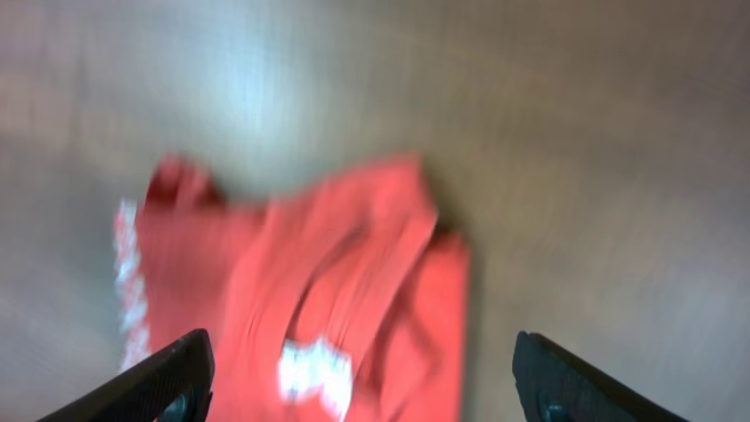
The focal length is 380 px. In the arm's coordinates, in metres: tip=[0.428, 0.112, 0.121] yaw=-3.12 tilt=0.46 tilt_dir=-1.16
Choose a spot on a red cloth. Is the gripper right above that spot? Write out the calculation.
Red cloth: at (326, 263)
Spot straight below the gripper: (408, 278)
Gap right in the image ≈ -0.043 m
Gap up in the image ≈ 0.007 m
Image right, in the arm's axes = (cos(yaw), sin(yaw)) = (cos(-3.12), sin(-3.12)) = (-1.000, -0.022)
Image up, in the arm's axes = (-sin(yaw), cos(yaw)) = (0.022, -1.000)
Move = gap right * image right + gap up * image up = -0.043 * (-1.000, -0.022) + 0.007 * (0.022, -1.000) = (0.043, -0.006) m
Target = tip + move = (0.428, 0.112) + (0.043, -0.006) = (0.471, 0.106) m
Length of the move = sqrt(0.043^2 + (-0.006)^2) = 0.043 m
Lined up (within 0.02 m)? 0.043 >= 0.02, so no
